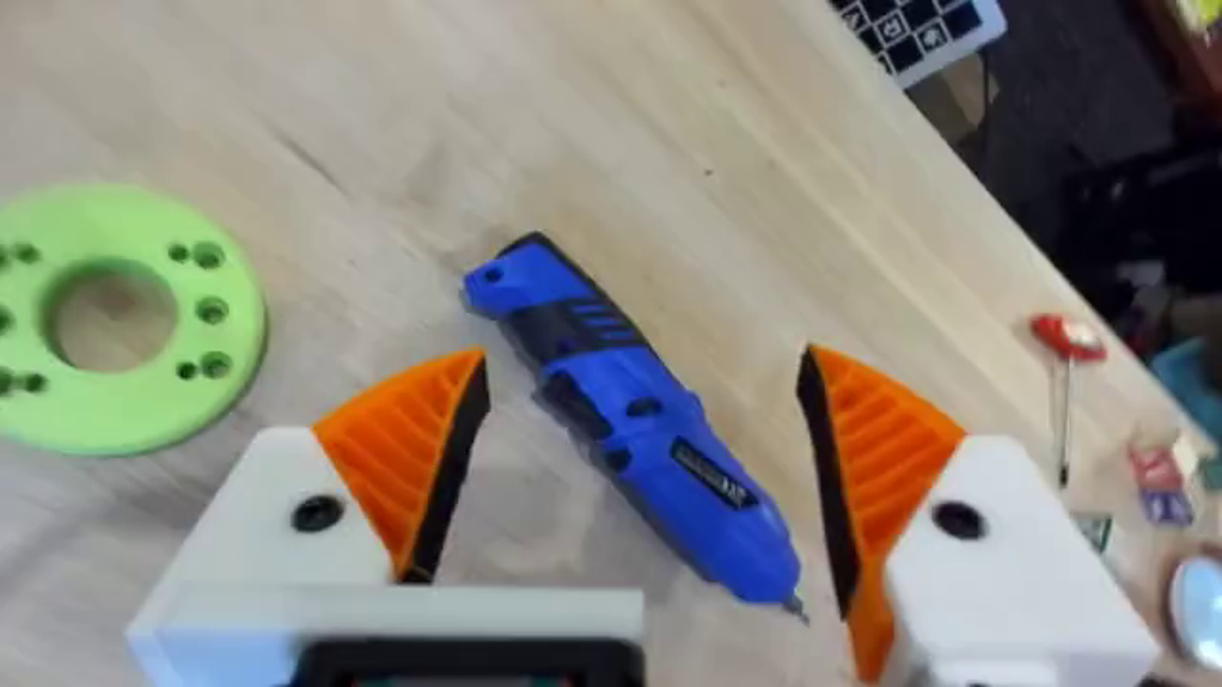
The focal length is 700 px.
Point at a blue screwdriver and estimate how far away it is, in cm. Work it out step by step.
Location: (640, 430)
Opposite edges: (601, 471), (692, 392)
Size in pixels = sqrt((692 - 601)^2 + (471 - 392)^2) = 121 px
Actual size ≈ 5.3 cm
Distance from the camera = focal length * actual size / size in pixels = 700 * 5.3 / 121 = 30.7 cm
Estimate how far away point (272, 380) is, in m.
0.27
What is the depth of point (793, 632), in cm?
36.0
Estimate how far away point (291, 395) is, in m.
0.27
